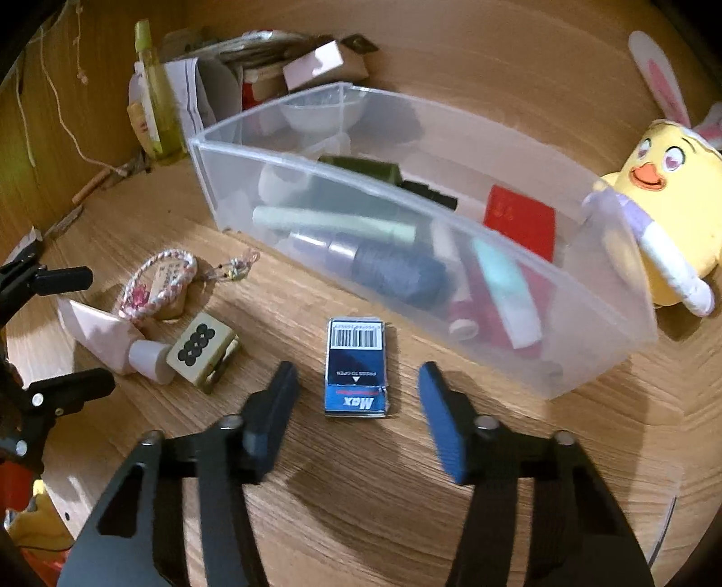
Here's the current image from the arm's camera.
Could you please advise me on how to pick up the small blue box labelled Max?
Grip it gently by its two long sides so that it doesn't get crushed or pop open.
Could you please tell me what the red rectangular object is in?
The translucent plastic bin.
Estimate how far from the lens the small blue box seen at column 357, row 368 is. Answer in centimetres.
Approx. 12.5 centimetres
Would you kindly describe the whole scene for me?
A wooden surface holds a translucent plastic bin with assorted items inside, and a small blue box lies in front of it. A braided loop, a pale tube and some tiles are on the left, and a yellow plush toy with rabbit ears is on the right. Dark gripper fingers reach in from the bottom of the view.
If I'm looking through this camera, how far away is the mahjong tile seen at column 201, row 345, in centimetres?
Approx. 11.9 centimetres
